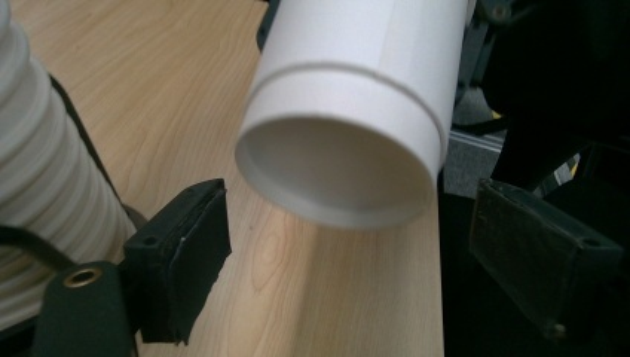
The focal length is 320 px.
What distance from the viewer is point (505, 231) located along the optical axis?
2.89 inches

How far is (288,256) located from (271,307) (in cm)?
3.7

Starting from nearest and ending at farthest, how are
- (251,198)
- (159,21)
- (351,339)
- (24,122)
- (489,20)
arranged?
(24,122)
(489,20)
(351,339)
(251,198)
(159,21)

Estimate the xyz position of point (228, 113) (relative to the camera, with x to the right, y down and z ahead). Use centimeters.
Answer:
(-8.5, -6.3, 31.2)

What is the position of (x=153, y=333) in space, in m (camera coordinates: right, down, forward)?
(-0.035, 0.033, 0.069)

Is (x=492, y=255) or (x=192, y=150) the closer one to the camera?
(x=492, y=255)

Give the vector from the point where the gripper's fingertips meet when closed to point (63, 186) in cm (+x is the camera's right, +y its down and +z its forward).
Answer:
(-10.3, -0.5, 0.5)

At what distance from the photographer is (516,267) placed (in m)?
0.071

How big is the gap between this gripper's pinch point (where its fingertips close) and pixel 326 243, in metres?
0.138

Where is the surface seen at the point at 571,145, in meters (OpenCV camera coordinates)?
(0.289, -0.038, 0.360)

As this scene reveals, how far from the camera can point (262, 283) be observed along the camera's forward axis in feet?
0.720

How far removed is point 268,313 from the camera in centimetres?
20.9

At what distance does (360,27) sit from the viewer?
84 millimetres

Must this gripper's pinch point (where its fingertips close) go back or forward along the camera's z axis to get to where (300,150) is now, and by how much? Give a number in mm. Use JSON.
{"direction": "back", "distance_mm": 25}

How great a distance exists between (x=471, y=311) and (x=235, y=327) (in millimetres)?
173

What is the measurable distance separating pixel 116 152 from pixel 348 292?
0.709 feet

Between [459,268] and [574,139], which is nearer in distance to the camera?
[459,268]

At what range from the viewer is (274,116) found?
0.078 m

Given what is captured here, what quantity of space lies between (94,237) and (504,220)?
161 mm

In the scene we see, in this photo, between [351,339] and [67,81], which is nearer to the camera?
[351,339]

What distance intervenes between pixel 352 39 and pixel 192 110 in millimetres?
260

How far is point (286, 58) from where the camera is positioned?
84mm

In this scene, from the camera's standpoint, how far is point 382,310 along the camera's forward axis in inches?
8.71

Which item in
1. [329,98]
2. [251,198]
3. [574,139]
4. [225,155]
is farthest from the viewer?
[574,139]

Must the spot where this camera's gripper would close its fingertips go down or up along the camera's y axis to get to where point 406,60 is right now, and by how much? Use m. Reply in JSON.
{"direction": "up", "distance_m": 0.038}

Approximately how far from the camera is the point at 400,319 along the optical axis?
0.720 ft

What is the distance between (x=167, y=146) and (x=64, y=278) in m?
0.234
